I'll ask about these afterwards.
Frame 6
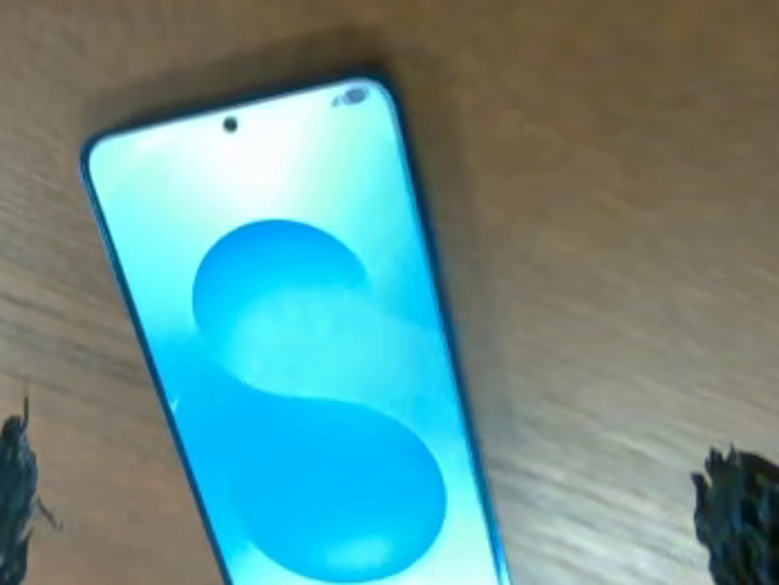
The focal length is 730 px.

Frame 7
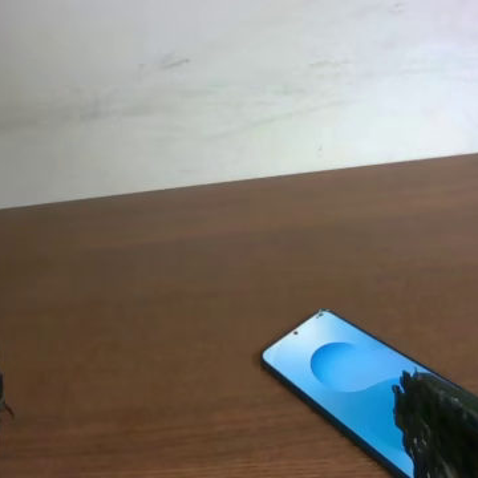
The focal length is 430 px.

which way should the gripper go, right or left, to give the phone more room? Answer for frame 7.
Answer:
left
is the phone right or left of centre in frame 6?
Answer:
left
